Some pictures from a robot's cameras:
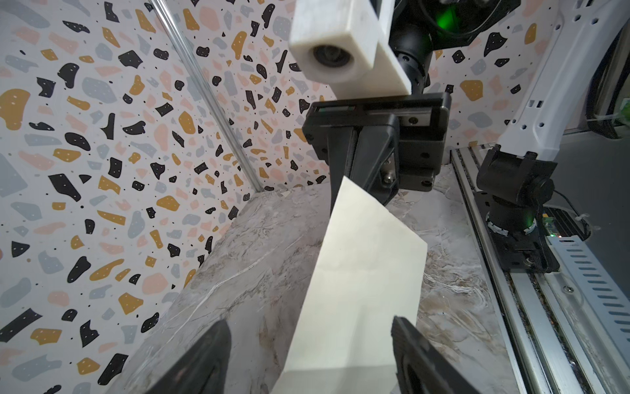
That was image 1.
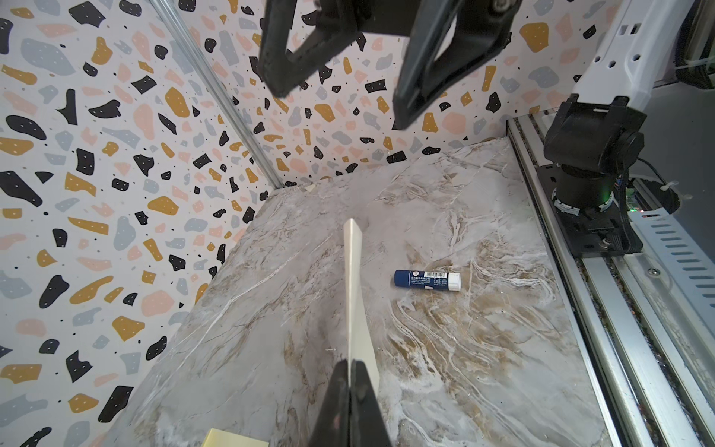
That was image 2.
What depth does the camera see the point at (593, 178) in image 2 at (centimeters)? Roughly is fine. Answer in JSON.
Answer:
{"result_cm": 34}
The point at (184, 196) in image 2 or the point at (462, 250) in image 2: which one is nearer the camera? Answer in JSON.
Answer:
{"result": "point at (462, 250) in image 2"}
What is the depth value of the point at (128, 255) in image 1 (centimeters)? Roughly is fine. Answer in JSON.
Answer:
{"result_cm": 54}
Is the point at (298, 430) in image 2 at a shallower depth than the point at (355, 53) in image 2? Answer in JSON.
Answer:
{"result": true}
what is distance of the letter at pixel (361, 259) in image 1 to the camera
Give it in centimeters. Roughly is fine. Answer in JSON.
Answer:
{"result_cm": 13}
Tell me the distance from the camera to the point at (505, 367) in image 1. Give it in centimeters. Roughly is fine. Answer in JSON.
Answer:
{"result_cm": 28}
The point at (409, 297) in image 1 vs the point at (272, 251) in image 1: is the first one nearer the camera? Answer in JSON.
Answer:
{"result": true}
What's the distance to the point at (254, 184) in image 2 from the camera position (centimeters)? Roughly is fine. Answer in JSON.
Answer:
{"result_cm": 84}
